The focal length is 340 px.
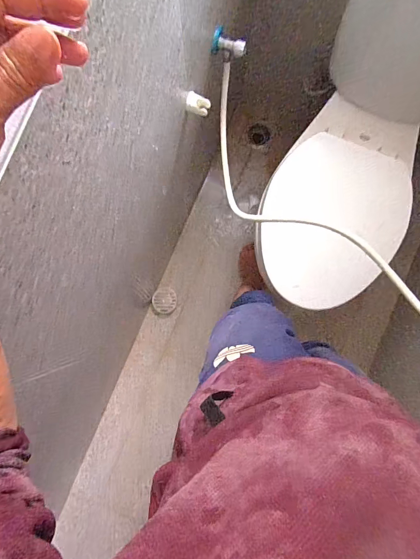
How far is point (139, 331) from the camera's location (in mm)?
1109

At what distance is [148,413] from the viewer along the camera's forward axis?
110.0cm

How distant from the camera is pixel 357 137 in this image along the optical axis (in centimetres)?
83.8

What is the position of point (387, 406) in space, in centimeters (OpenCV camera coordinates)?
(21.8, 15.6, 41.2)

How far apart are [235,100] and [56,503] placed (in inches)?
54.05

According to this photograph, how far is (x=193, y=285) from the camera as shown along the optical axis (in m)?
1.154

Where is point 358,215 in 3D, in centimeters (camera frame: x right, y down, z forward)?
(34.2, -14.6, 79.2)

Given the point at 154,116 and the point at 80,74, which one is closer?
the point at 80,74

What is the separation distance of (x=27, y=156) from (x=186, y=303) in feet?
2.824

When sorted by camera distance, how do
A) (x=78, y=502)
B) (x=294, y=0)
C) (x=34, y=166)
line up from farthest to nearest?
(x=78, y=502)
(x=294, y=0)
(x=34, y=166)

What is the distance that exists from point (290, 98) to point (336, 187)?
0.421m

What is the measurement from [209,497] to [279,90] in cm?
111.7

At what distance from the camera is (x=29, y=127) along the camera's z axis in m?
0.297

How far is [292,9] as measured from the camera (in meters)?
0.910

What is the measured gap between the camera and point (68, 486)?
1017mm

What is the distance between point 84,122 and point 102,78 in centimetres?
5.1

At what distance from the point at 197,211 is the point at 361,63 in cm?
58.8

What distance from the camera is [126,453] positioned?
3.522 ft

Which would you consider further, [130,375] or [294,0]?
[130,375]

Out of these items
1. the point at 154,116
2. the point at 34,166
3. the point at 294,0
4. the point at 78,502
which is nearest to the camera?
the point at 34,166

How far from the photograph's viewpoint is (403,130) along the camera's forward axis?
31.72 inches

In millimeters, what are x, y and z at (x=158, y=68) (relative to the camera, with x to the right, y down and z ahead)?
(-75, -305, 498)

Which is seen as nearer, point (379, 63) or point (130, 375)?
point (379, 63)
